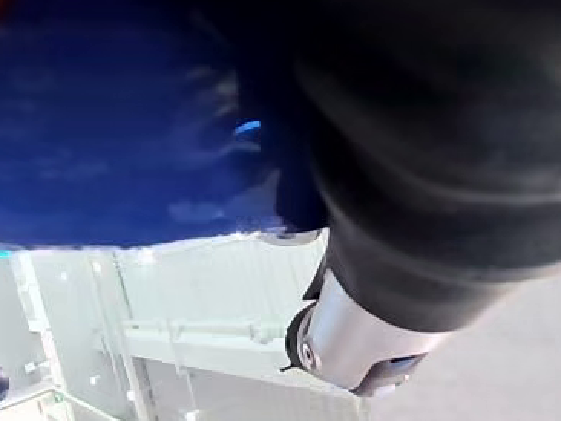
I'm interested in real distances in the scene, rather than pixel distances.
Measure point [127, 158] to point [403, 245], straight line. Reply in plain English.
Estimated: 5.1 cm.
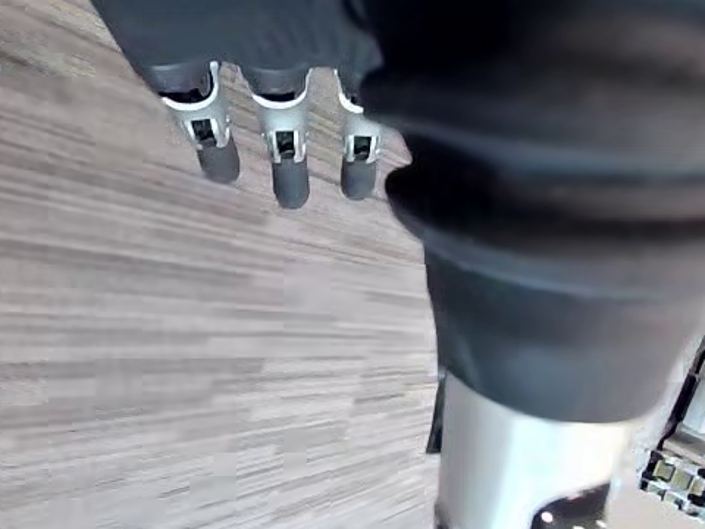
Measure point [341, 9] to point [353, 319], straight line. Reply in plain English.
Estimated: 96.0 cm.
